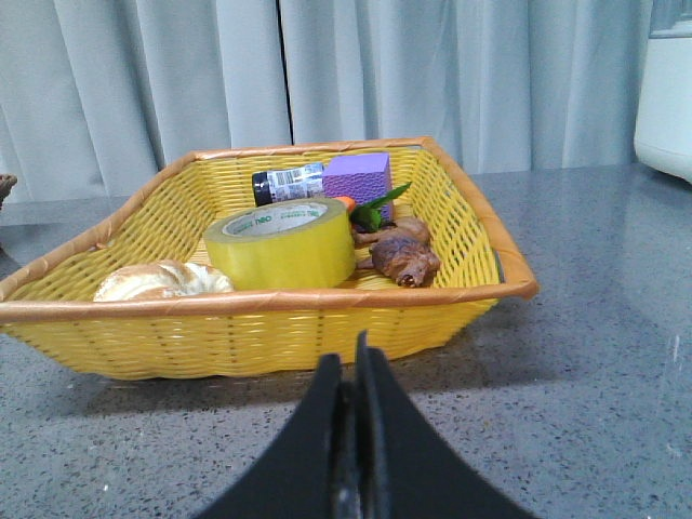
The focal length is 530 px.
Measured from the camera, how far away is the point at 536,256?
0.457m

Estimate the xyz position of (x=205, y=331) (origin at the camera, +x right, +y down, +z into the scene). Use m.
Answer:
(-0.068, 0.042, 0.267)

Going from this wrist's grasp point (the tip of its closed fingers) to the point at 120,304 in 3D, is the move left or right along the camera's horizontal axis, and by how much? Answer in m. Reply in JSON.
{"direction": "left", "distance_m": 0.109}

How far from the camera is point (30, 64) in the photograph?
0.727 meters

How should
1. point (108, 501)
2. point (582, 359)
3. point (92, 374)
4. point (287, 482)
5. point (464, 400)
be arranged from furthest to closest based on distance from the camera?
point (92, 374), point (582, 359), point (464, 400), point (108, 501), point (287, 482)

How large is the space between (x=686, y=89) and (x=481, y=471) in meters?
0.511

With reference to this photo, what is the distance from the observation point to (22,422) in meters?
0.293

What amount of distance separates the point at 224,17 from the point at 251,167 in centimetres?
23.2

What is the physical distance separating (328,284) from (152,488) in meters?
0.180

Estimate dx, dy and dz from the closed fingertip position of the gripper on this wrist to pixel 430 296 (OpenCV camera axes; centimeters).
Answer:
(4.0, -0.8, 14.2)

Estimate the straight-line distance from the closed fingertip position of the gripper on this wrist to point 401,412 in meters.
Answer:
0.032

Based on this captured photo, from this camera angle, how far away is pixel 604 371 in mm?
294

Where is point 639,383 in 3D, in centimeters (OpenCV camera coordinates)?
(15.6, 7.1, 28.1)

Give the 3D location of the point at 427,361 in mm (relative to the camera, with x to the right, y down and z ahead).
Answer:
(50, 68, 316)

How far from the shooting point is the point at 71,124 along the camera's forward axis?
757 mm

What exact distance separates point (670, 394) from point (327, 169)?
1.119ft

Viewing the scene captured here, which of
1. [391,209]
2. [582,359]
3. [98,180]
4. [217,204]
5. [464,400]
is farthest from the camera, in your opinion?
[98,180]

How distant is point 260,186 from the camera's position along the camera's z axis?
1.847ft

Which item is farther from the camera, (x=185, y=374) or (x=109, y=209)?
(x=109, y=209)

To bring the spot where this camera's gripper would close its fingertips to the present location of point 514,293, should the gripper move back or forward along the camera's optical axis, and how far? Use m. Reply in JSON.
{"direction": "forward", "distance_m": 0.142}

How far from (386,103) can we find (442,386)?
0.520 m

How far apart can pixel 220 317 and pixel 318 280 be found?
4.86 inches

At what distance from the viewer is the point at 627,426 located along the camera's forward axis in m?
0.251

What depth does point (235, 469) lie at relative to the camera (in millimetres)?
245

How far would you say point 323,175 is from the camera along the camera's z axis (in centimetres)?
50.2

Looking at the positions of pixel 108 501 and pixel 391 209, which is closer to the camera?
pixel 108 501
